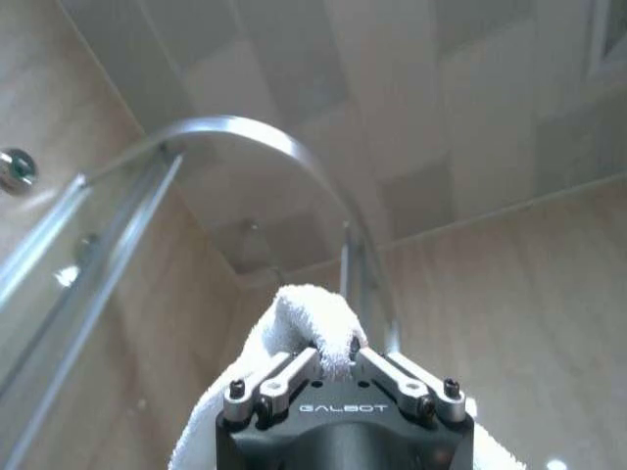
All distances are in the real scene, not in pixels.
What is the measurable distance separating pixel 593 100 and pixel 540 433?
841 mm

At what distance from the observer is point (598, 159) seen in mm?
1163

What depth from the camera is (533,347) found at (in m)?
1.03

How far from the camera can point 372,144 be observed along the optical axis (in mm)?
1253

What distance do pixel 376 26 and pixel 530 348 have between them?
93.8cm

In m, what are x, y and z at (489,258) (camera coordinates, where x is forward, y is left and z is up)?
(1.269, -0.698, -0.053)

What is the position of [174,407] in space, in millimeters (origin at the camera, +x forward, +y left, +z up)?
(1258, 562, -500)

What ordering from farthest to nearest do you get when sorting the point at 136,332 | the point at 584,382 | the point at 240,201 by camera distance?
the point at 240,201, the point at 136,332, the point at 584,382

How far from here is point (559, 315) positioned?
1.05 m

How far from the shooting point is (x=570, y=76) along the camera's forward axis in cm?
103.6

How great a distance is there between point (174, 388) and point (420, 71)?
4.252 ft

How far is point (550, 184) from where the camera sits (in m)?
1.24

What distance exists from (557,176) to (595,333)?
472mm

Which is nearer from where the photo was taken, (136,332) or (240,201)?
(136,332)

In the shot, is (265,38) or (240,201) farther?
(240,201)

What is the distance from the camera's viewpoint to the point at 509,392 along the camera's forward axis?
0.99 metres

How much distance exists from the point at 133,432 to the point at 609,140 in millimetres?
1842

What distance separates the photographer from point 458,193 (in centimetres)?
131.2

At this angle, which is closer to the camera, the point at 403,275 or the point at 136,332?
the point at 136,332

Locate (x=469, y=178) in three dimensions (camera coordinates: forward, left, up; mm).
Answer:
(1271, -619, 187)

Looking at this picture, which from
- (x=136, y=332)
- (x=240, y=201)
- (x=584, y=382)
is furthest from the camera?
(x=240, y=201)

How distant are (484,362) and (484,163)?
56.8 cm

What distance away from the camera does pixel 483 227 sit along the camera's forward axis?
1356 mm
